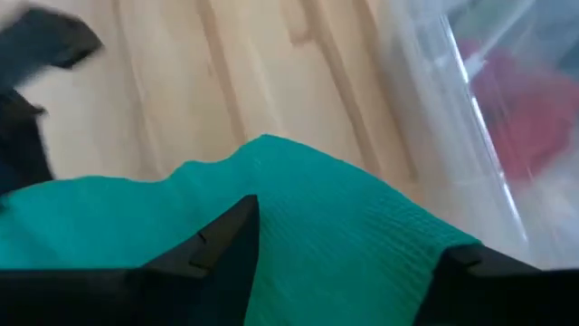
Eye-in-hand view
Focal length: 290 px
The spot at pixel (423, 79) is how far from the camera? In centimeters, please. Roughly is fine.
29

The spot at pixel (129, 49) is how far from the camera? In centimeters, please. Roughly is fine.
34

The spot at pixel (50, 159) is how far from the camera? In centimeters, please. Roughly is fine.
34

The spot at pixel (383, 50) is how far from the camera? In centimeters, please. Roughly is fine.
30

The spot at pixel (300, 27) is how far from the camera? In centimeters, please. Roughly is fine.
31

